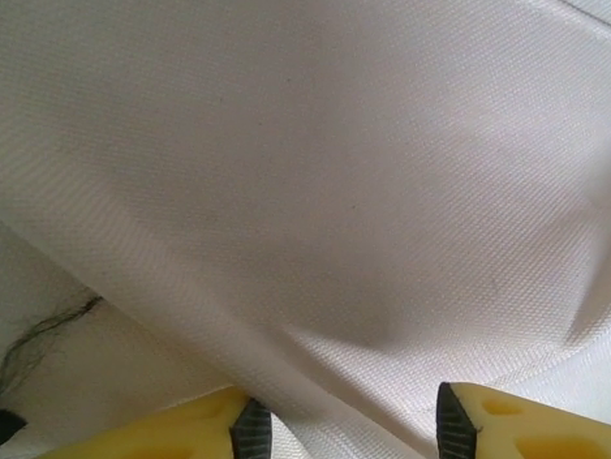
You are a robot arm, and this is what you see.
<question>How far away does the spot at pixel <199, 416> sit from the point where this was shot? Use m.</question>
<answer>about 0.079 m</answer>
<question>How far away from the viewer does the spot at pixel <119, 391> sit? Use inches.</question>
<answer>about 3.5 in</answer>
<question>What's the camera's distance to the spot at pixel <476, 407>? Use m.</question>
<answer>about 0.077 m</answer>
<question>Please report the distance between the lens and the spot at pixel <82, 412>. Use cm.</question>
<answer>about 8.8 cm</answer>
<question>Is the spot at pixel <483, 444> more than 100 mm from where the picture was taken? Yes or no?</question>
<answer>no</answer>
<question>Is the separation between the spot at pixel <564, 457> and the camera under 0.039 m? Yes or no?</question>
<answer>no</answer>
